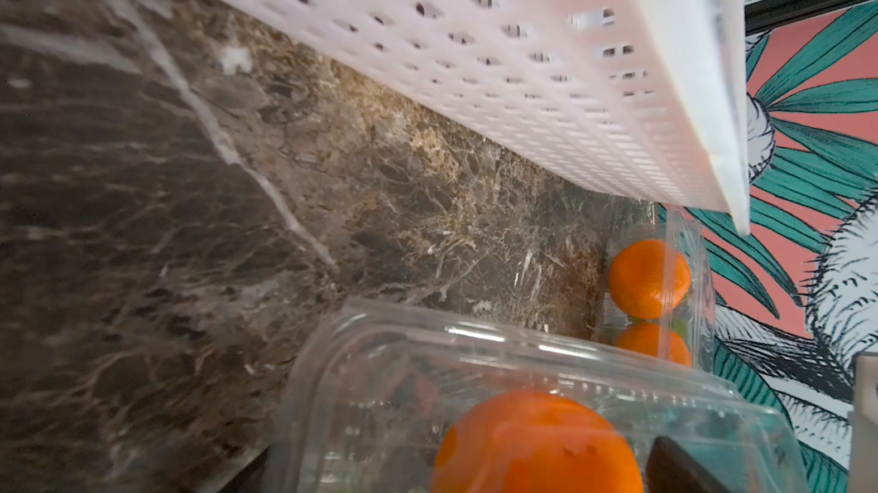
Which item is closer to the fingertips of the robot's gripper, the container at (676,228) or the white perforated basket at (564,33)?
The white perforated basket
Is the gripper's fingertip position short of the orange at (635,281) after moving 10 cm forward? (Y/N)
Y
What sideways direction in this view does the orange at (635,281) need to be moved for it to be in line with the gripper?
Left
Where is the white perforated basket at (564,33) vertically in the frame compared to the orange at (635,281), up or down?
Up
